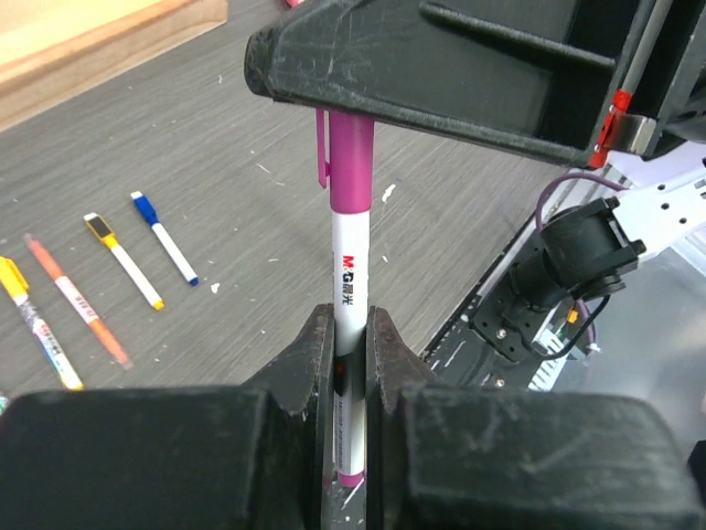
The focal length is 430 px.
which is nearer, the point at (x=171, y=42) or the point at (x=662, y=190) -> point at (x=662, y=190)
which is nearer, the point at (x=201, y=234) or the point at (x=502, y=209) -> point at (x=201, y=234)
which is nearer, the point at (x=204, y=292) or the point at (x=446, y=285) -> point at (x=204, y=292)
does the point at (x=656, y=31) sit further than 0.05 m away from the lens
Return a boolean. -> True
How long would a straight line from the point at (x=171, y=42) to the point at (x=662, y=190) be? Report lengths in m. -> 0.545
